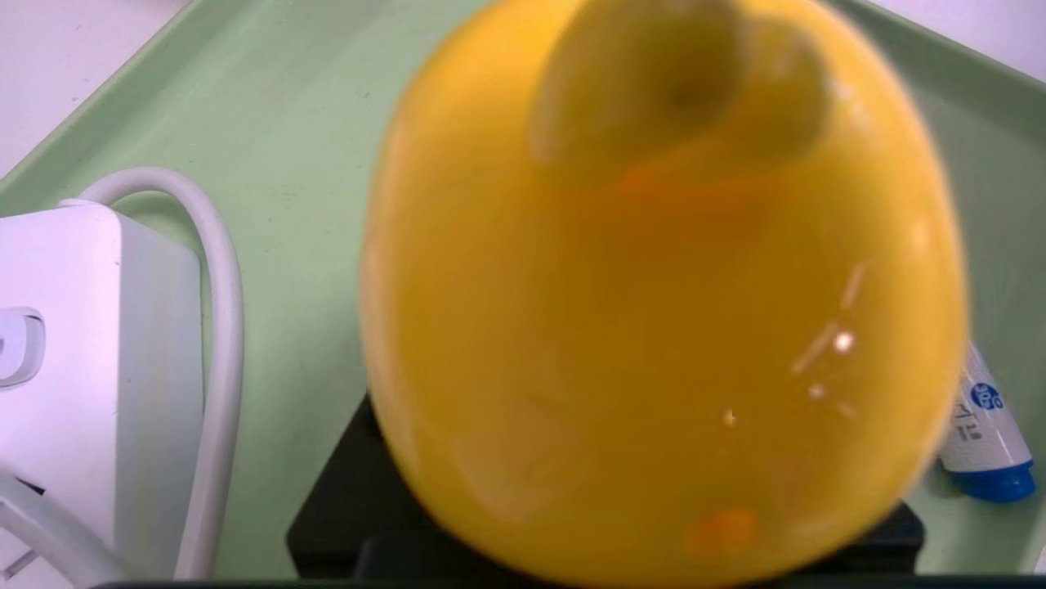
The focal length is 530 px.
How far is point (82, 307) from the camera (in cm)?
11.2
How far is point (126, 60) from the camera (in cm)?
17.2
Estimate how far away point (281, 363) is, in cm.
14.0
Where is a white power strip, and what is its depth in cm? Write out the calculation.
Location: (100, 279)
Edges: (101, 205), (101, 540)
Span in pixels = 540 − 205 = 335 px
Physical span ≈ 7.2 cm
Depth = focal length × physical span / span in pixels = 530 × 7.2 / 335 = 11.4 cm
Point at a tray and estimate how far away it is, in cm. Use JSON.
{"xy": [248, 103], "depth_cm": 16.4}
